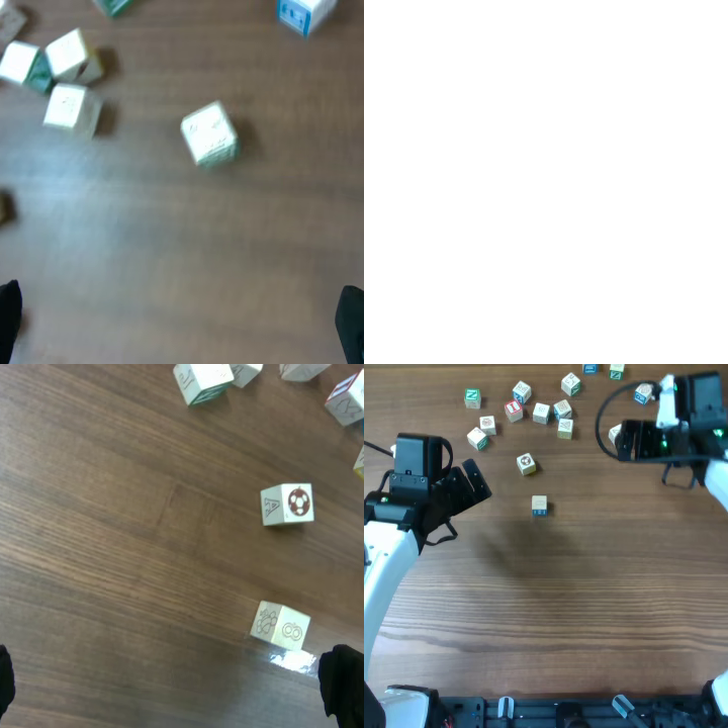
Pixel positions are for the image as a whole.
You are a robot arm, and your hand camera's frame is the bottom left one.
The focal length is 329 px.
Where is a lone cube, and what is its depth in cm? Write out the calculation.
Position in the image: (282, 624)
Edge pixels: (255, 617), (305, 634)
Apparent size = sqrt((305 - 255)**2 + (634 - 617)**2) = 53 px
True size ~ 3.9 cm
Depth = focal length * true size / apparent size = 329 * 3.9 / 53 = 24.2 cm
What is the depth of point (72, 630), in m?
0.23
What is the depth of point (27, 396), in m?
0.22
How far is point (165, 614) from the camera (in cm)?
24.9
